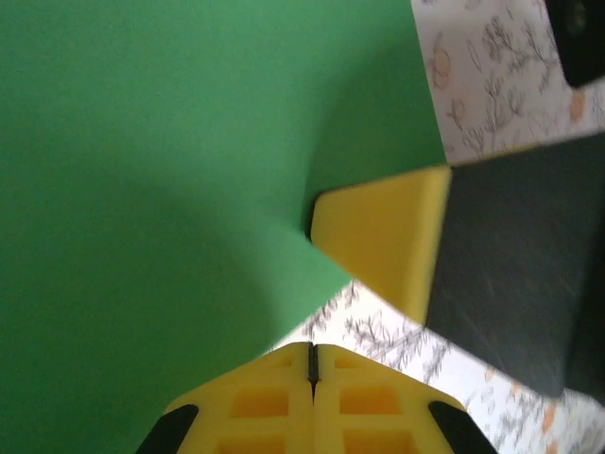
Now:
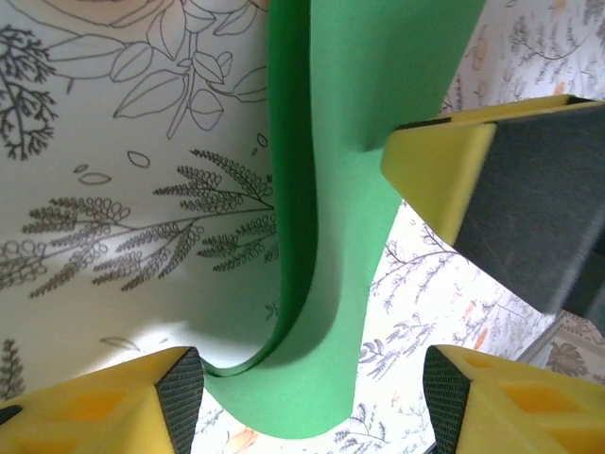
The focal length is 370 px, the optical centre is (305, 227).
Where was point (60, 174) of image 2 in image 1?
out of view
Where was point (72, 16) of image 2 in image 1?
out of view
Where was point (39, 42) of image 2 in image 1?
out of view
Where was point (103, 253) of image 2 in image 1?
out of view
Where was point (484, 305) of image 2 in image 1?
hidden
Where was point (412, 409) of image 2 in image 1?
out of view
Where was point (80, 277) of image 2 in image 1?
out of view
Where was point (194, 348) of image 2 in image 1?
on the gripper
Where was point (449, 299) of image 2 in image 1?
[481, 376]
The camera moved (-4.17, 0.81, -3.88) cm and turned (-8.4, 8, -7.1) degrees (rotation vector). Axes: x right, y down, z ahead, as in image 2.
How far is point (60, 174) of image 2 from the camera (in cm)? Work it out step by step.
In image 1: out of view, so can't triangulate
Depth by eye: about 7.6 cm
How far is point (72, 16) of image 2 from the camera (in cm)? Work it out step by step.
In image 1: out of view, so can't triangulate
Depth by eye: about 6.9 cm
